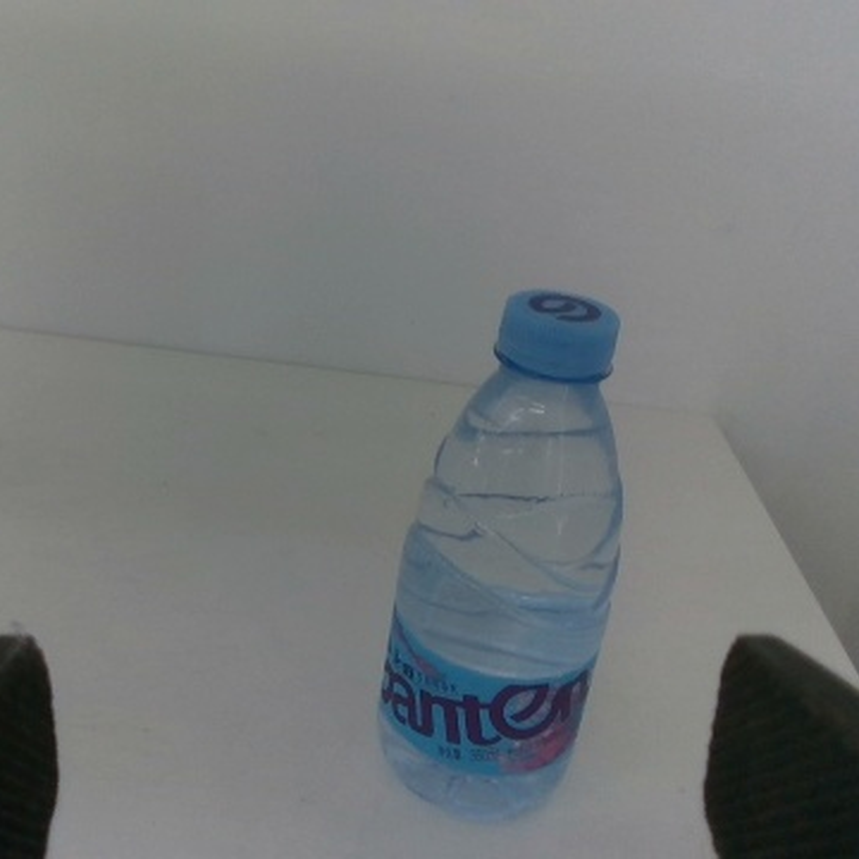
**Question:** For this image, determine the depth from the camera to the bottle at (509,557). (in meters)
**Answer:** I'd estimate 0.305 meters.

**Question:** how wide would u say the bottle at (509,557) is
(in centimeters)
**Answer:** Probably around 6.1 centimeters.

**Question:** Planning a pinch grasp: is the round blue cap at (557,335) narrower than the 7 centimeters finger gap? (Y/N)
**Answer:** Y

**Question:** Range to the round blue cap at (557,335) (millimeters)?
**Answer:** About 280 millimeters.

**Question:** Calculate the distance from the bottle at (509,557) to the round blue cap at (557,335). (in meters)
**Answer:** I'd say 0.066 meters.

